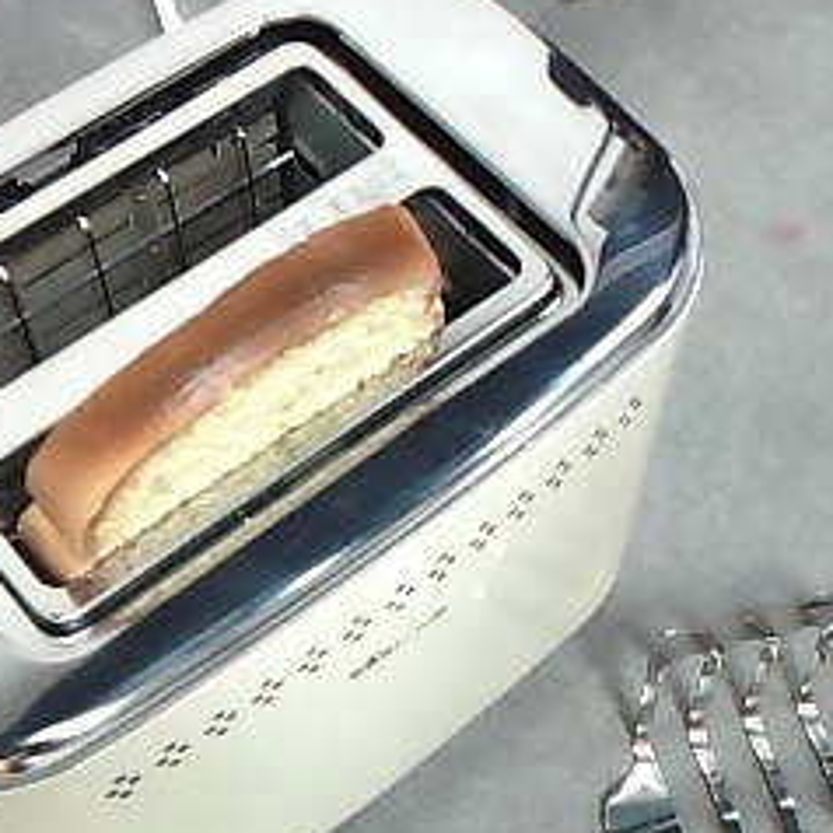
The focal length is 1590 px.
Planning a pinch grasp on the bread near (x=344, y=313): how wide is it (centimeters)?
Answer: 3.5
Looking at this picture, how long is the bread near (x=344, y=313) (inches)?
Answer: 4.3
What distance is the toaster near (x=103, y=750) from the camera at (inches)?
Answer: 13.4
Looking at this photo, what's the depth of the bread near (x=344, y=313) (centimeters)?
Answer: 34.1
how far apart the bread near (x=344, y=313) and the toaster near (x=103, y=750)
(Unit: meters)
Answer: 0.107
